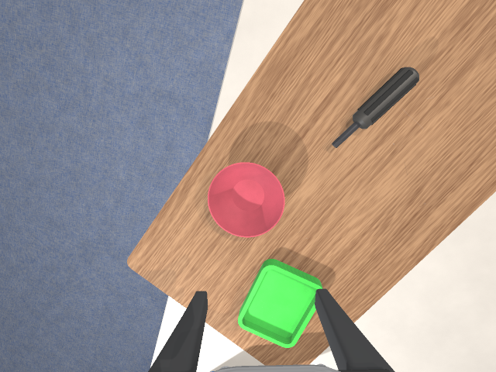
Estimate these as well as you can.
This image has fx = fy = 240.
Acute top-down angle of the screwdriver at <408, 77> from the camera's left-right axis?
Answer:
46°
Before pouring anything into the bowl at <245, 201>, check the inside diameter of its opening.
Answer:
9.0 centimeters
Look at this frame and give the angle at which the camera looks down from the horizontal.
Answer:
77°
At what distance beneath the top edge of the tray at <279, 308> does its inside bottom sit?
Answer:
1.2 centimeters
